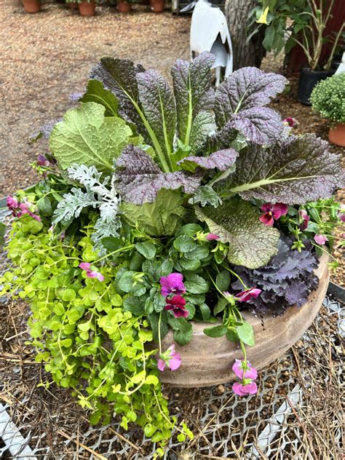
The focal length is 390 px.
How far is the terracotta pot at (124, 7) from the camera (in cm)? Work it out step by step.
Opposite edges: (116, 6), (131, 6)
Real size ~ 18.9 cm
Size in pixels = 131 - 116 = 15 px
Depth = focal length * real size / size in pixels = 390 * 18.9 / 15 = 491.4 cm
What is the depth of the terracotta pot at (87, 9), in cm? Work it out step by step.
Opposite edges: (78, 8), (95, 8)
Real size ~ 21.5 cm
Size in pixels = 95 - 78 = 17 px
Depth = focal length * real size / size in pixels = 390 * 21.5 / 17 = 493.2 cm
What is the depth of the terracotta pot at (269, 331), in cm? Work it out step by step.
Opposite edges: (161, 379), (328, 285)
Real size ~ 39.5 cm
Size in pixels = sqrt((328 - 161)**2 + (379 - 285)**2) = 192 px
Depth = focal length * real size / size in pixels = 390 * 39.5 / 192 = 80.2 cm
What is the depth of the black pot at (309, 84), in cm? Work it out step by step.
Opposite edges: (326, 70), (302, 104)
Real size ~ 30.2 cm
Size in pixels = sqrt((326 - 302)**2 + (104 - 70)**2) = 42 px
Depth = focal length * real size / size in pixels = 390 * 30.2 / 42 = 280.4 cm
